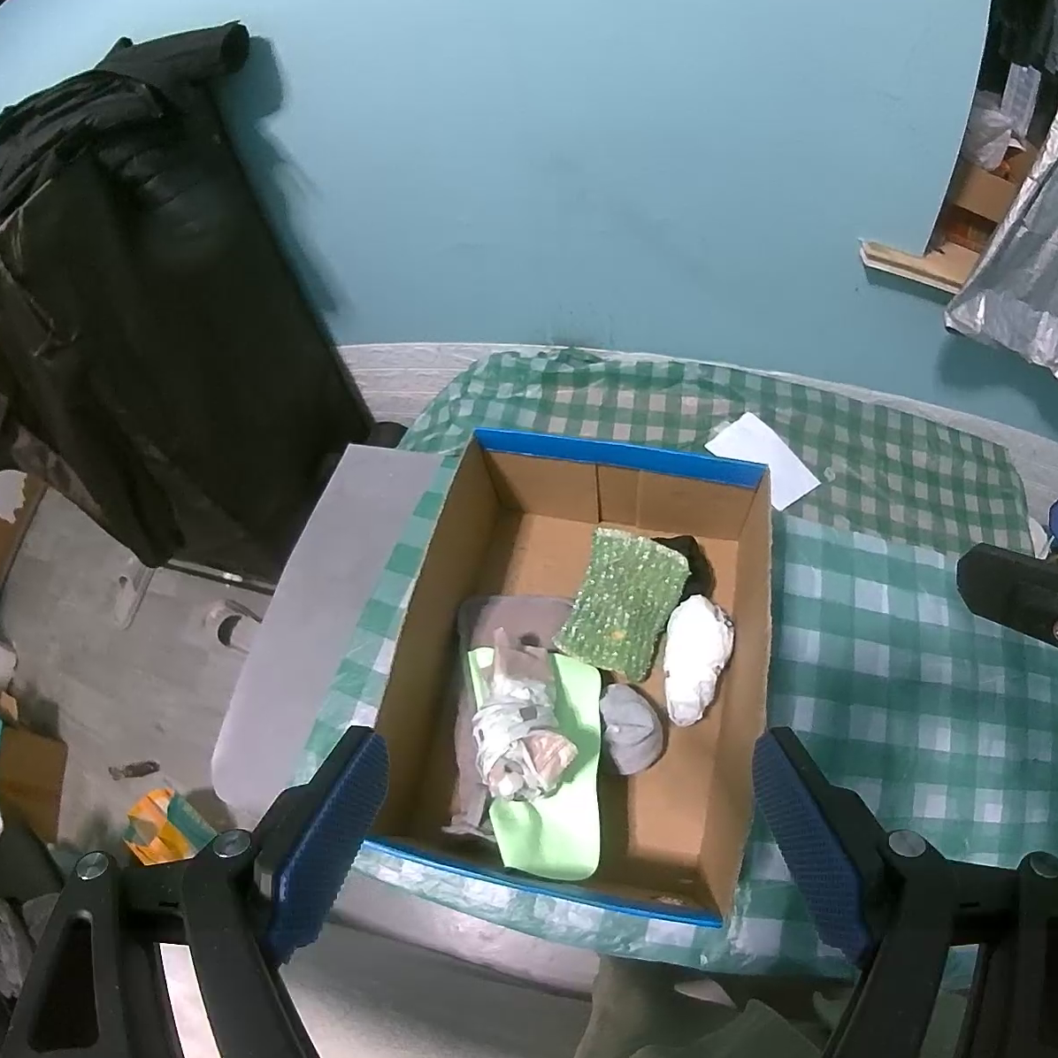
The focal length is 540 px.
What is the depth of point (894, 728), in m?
0.39
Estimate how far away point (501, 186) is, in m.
0.67
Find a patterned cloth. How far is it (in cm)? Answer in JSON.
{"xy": [956, 724], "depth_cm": 37.8}
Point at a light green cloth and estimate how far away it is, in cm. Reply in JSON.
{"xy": [548, 837], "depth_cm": 31.4}
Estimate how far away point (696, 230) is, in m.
0.69
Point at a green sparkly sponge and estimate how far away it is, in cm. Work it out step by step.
Position in the image: (632, 585)
Edge pixels: (600, 667), (646, 538)
Span in pixels = √((646 - 600)² + (667 - 538)²) = 137 px
True span ≈ 10.4 cm
Depth = focal length × true span / span in pixels = 540 × 10.4 / 137 = 41.0 cm
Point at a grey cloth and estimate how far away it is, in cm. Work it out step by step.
Position in the image: (632, 721)
Edge pixels: (630, 686), (635, 773)
Span in pixels = √((635 - 630)² + (773 - 686)²) = 87 px
True span ≈ 6.4 cm
Depth = focal length × true span / span in pixels = 540 × 6.4 / 87 = 39.7 cm
